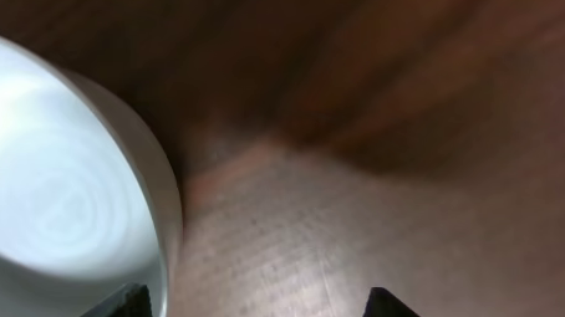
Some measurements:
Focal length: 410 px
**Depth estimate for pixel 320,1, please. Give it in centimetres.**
Looks like 12.2 cm.

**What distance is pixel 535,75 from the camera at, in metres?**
0.121 m or so.

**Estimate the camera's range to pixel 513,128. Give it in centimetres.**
12.4 cm, roughly.

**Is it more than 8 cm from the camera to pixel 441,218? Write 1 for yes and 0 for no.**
1

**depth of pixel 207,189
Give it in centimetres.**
13.7 cm or so.

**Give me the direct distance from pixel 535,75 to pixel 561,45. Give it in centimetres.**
Just about 1.0 cm.

